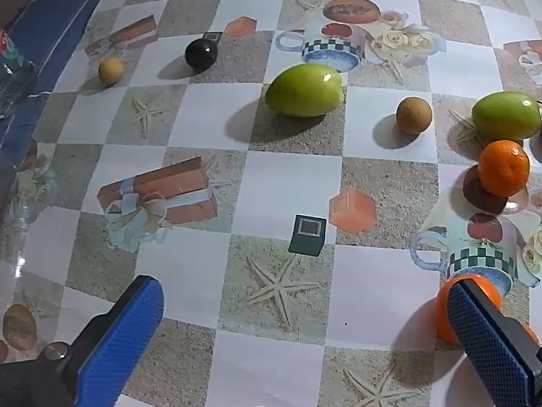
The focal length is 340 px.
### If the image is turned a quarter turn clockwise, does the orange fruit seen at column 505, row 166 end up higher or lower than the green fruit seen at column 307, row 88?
lower

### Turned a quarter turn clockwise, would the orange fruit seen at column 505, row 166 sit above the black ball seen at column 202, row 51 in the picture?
no

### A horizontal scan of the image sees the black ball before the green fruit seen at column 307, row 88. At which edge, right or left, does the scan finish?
right

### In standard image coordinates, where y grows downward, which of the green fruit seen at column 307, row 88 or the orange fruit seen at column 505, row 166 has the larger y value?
the orange fruit

